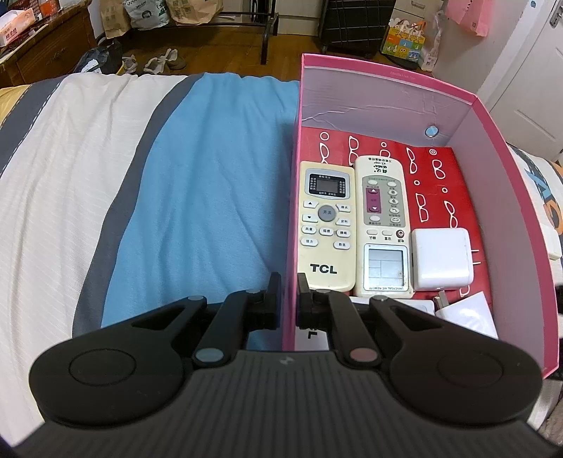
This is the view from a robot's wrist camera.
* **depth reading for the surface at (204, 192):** 25.2 centimetres
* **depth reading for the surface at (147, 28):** 94.8 centimetres
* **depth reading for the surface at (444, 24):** 104.3 centimetres
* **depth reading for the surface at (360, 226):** 22.2 centimetres
